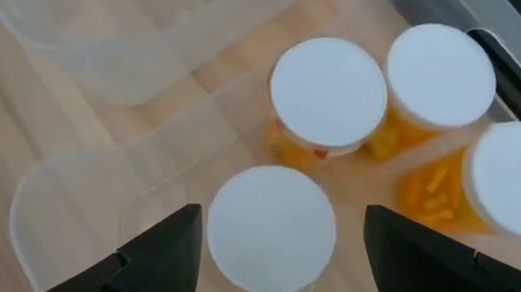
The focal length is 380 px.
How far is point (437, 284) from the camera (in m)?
0.072
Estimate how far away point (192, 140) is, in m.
0.209
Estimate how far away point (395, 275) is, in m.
0.088
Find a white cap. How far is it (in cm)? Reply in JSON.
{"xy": [271, 216], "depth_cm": 13.1}
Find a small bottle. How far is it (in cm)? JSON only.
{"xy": [439, 68], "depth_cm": 14.9}
